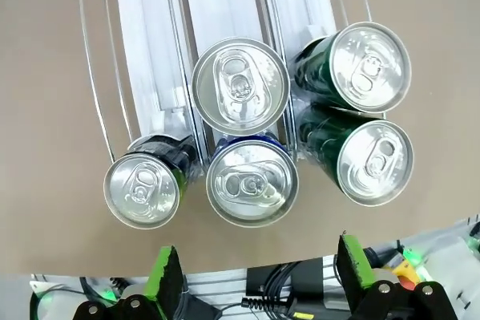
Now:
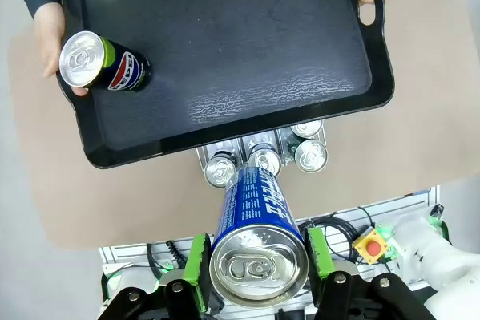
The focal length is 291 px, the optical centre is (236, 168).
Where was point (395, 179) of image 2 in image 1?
[459, 195]
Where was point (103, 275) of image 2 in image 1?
[33, 294]
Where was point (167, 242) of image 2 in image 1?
hidden
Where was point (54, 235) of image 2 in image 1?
out of view
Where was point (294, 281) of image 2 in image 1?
moved
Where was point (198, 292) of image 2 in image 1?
on the gripper
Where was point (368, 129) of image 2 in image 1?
[434, 111]
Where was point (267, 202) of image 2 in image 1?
moved
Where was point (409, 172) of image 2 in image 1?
[477, 186]
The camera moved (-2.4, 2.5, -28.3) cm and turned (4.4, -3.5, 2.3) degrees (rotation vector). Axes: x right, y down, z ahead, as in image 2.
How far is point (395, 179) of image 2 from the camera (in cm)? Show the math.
Same point in image 1: (459, 195)
Lens distortion: too large to triangulate
Depth: about 57.4 cm
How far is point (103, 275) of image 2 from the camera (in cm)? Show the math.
Same point in image 1: (33, 294)
Lens distortion: too large to triangulate
Depth: about 82.6 cm
